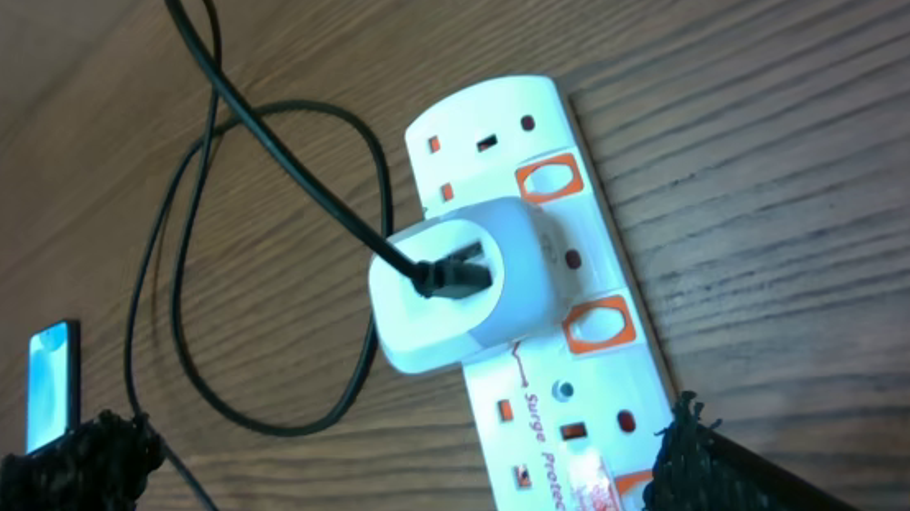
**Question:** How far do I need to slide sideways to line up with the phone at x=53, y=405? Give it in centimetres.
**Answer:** left 28.4 cm

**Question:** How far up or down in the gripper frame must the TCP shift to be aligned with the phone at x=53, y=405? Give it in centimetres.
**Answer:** down 21.9 cm

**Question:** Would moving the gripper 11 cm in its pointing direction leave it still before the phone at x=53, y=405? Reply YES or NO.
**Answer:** YES

